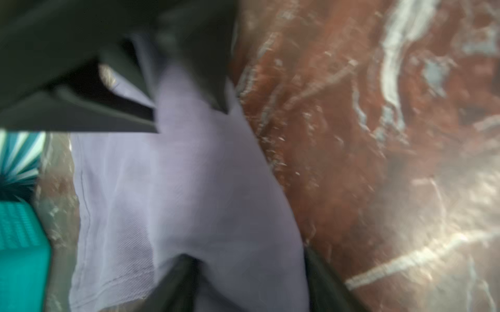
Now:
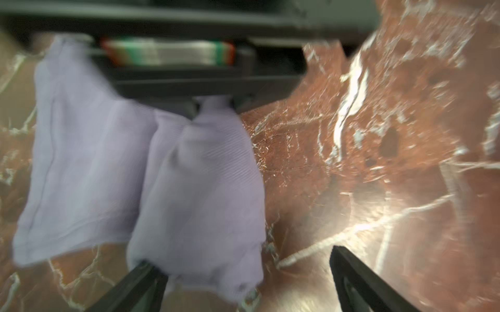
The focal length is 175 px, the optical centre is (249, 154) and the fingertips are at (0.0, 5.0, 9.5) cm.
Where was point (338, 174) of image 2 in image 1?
[404, 152]
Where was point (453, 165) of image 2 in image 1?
out of view
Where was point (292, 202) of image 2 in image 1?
[330, 207]
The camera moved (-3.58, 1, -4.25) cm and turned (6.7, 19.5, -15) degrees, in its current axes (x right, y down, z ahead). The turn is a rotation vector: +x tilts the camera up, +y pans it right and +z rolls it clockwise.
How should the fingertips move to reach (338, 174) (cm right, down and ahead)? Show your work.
Same point in image 1: (404, 152)
Lens distortion: small
Corrected for the turn = (404, 152) rotated by (-6.7, -19.5, 15) degrees = (316, 197)
Shift in y = 197 - 174 = 23 px
Pixels from centre = 197 - 154 = 43 px
Depth = (focal length * move down - pixels from centre * move ahead) / shift = (175 * 1 - 43 * (-4.25)) / 23 = (175 - (-182.75)) / 23 = 357.75 / 23 = 15.6 cm
Right of the camera = (x - centre x) * depth / focal length = (338 - 249) * 15.6 / 175 = 7.9 cm
Down from the camera = (y - centre y) * depth / focal length = (174 - 154) * 15.6 / 175 = 1.8 cm
Offset = (right, down, depth) - fingertips = (7.9, 1.8, 15.6) - (0.0, 5.0, 9.5) = (7.9, -3.2, 6.1) cm
Between the fingers? no
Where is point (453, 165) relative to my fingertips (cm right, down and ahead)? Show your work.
Same point in image 1: out of view, so can't triangulate
Depth ≈ 13.9 cm
Right of the camera = (x - centre x) * depth / focal length = (453 - 249) * 13.9 / 175 = 16.2 cm
Down from the camera = (y - centre y) * depth / focal length = (165 - 154) * 13.9 / 175 = 0.9 cm
Offset = (right, down, depth) - fingertips = (16.2, 0.9, 13.9) - (0.0, 5.0, 9.5) = (16.2, -4.1, 4.4) cm
Between the fingers? no
